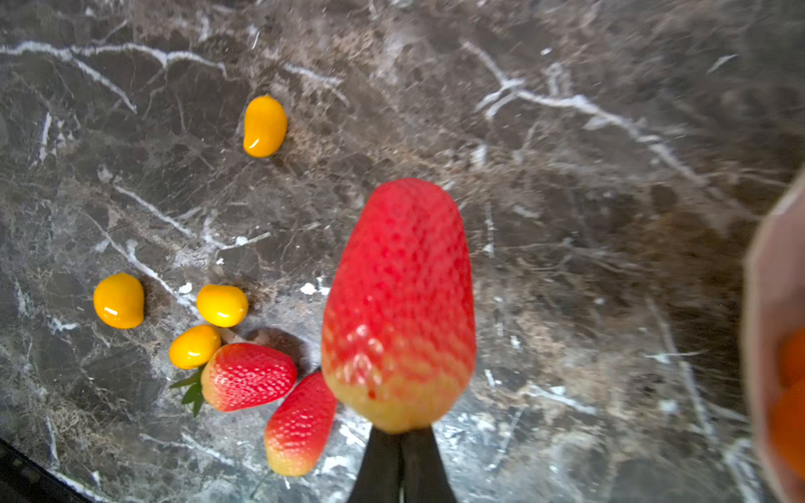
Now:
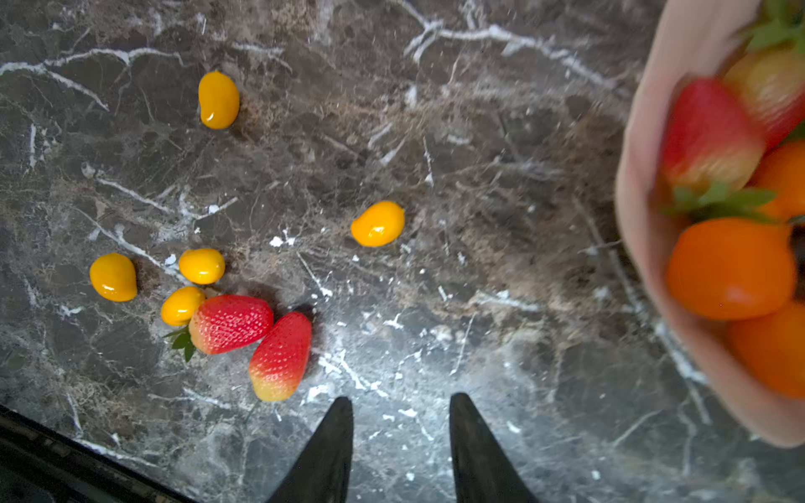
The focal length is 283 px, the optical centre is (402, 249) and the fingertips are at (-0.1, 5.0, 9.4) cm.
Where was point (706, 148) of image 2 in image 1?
out of view
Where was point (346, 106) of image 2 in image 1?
[405, 154]
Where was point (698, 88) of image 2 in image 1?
out of view
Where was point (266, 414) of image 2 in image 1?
[273, 479]
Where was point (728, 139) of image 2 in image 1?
out of view
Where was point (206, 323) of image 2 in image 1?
[223, 378]
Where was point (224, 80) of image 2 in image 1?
[274, 105]
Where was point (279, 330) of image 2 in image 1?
[303, 395]
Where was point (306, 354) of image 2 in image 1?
[330, 426]
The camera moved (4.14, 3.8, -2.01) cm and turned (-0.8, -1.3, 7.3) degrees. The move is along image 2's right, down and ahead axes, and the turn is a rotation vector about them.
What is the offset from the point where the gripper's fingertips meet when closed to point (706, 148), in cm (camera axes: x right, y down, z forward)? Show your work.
Match in image 1: out of view, so can't triangulate
Depth ~ 13.1 cm
Right of the camera ~ 14.2 cm
Down from the camera ~ -4.4 cm
From the fingertips = (right, down, depth) - fingertips = (14.2, -4.4, 13.1) - (-0.1, 5.0, 9.4) = (14.3, -9.4, 3.7) cm
Between the fingers? no
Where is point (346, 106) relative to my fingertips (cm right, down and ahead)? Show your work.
Match in image 1: (405, 154)
Lens distortion: small
With the camera's turn undone = (405, 154) rotated by (0.8, 1.3, -7.3) degrees = (399, 150)
Parallax in x = 399 - 346 = 53 px
Pixels from centre = 399 - 402 = -3 px
Depth = (focal length * move right - pixels from centre * move ahead) / parallax = (283 * 4.14 - (-3) * (-2.01)) / 53 = (1171.62 - 6.03) / 53 = 1165.59 / 53 = 22.0 cm
Right of the camera ~ -4.3 cm
Down from the camera ~ -10.4 cm
From the fingertips = (right, down, depth) - fingertips = (-4.3, -10.4, 22.0) - (-0.1, 5.0, 9.4) = (-4.2, -15.4, 12.6) cm
Between the fingers? no
